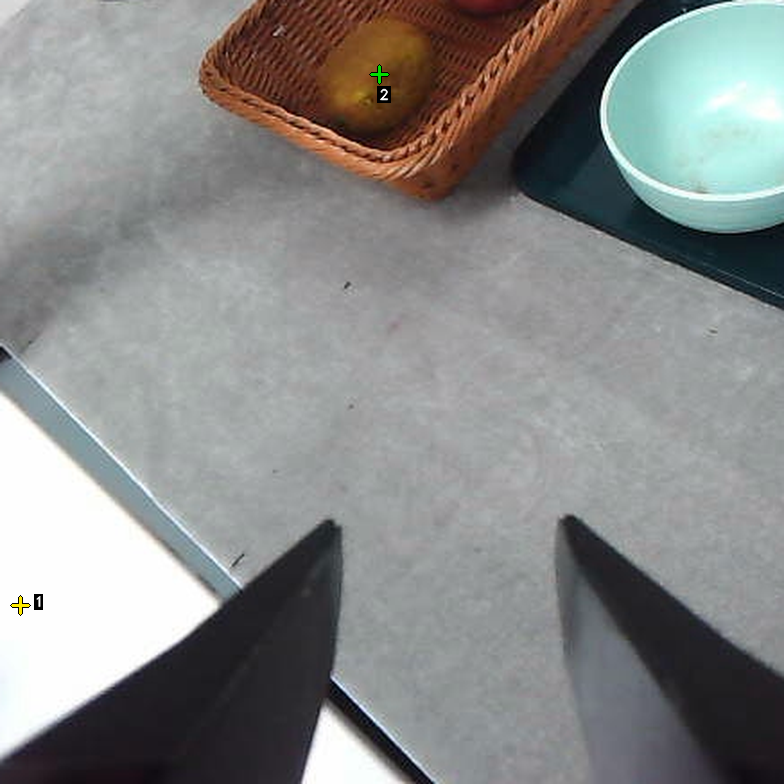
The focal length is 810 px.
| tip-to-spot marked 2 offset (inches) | 1.5 left, 2.1 up and 14.8 forward |
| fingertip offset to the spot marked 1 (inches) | 8.5 left, 7.8 down and 9.2 forward |
